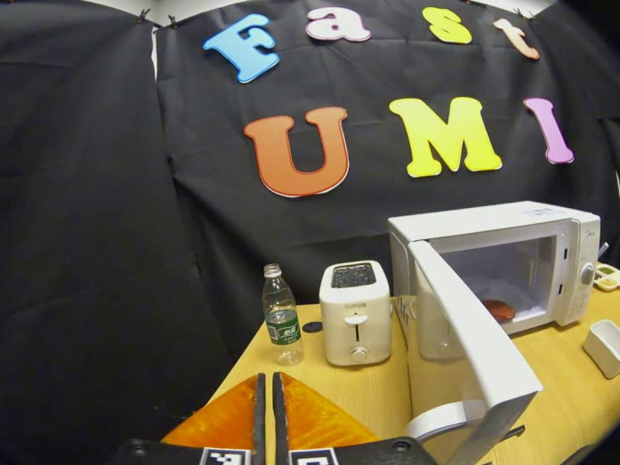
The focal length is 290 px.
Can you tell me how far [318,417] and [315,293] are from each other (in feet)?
2.455

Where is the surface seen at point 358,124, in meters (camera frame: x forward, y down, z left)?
(0.794, -0.367, -0.154)

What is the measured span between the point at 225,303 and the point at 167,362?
0.930 ft

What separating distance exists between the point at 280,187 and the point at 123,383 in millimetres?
750

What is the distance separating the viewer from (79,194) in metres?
0.484

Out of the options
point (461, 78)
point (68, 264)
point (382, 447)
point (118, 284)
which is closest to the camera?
point (382, 447)

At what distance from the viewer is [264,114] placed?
79.0 centimetres

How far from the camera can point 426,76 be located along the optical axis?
0.759m

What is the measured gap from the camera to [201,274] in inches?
31.43

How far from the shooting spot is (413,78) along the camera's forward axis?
766 millimetres

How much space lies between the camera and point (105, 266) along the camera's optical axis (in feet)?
1.732

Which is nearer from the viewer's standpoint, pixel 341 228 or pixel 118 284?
pixel 118 284

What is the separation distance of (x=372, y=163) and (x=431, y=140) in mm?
222

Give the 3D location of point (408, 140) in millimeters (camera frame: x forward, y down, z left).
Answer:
(794, -321, -308)

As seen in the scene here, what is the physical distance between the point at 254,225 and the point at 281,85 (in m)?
0.510

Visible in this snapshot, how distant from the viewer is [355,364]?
1.464 ft

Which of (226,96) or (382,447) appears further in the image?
(226,96)

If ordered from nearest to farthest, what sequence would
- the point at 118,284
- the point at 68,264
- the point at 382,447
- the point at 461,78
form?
the point at 382,447 < the point at 68,264 < the point at 118,284 < the point at 461,78

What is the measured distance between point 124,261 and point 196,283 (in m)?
0.236

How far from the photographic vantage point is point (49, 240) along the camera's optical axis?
412 mm

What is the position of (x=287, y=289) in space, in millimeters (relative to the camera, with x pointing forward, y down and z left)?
(469, 109, 36)

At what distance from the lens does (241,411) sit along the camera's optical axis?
9.2 cm
